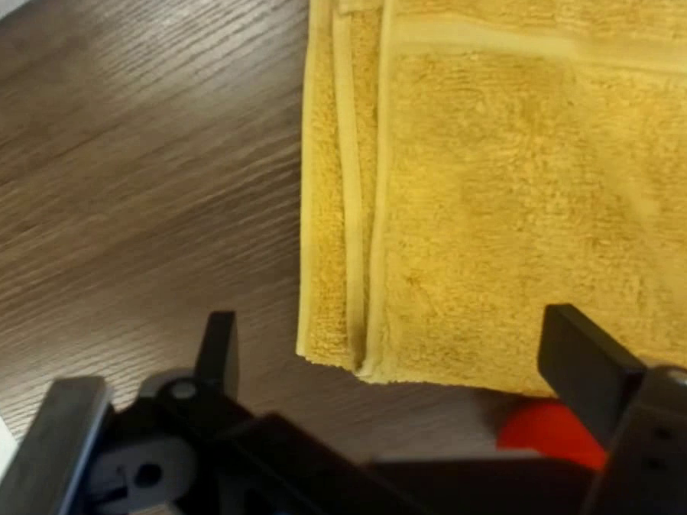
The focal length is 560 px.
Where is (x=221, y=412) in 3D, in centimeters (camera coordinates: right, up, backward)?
(-2.3, -2.9, -10.2)

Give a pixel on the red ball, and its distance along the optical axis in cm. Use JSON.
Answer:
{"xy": [547, 433], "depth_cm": 23.7}

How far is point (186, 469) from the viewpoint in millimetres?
102

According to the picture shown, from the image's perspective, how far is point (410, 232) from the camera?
0.227 meters

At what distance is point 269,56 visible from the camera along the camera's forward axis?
22.1 centimetres

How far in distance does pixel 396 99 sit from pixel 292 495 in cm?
16.8

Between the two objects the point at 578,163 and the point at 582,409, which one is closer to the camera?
the point at 582,409

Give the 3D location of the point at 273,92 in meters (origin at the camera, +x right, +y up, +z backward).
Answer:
(-0.028, 0.066, -0.224)

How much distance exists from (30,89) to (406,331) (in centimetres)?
19.1

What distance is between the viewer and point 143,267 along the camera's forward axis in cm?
25.2

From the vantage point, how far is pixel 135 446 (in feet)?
0.316

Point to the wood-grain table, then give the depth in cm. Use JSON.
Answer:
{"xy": [143, 162], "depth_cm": 23.8}

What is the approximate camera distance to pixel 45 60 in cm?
23.1

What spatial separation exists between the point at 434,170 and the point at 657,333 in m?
0.106

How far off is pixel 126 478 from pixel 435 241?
15.7 cm

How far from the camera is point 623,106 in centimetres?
20.5

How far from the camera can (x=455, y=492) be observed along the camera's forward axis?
8.5 cm

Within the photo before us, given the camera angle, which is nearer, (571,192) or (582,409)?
(582,409)

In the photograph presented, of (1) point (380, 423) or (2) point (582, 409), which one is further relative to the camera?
(1) point (380, 423)
